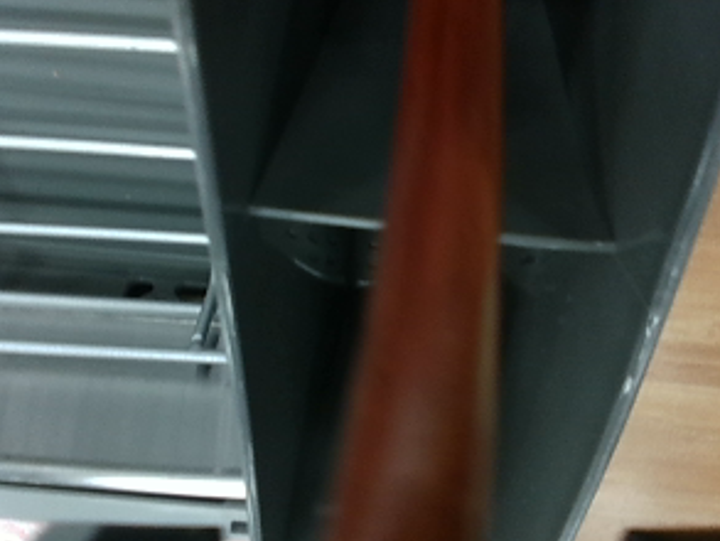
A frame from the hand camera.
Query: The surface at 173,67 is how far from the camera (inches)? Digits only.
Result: 8.1
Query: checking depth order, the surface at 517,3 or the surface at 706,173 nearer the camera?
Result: surface at 706,173
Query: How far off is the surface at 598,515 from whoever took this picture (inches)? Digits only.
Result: 15.8
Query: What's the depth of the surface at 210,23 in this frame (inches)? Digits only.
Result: 3.0
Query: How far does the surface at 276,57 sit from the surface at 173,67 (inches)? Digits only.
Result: 4.5
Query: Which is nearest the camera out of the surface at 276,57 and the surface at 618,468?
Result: surface at 276,57
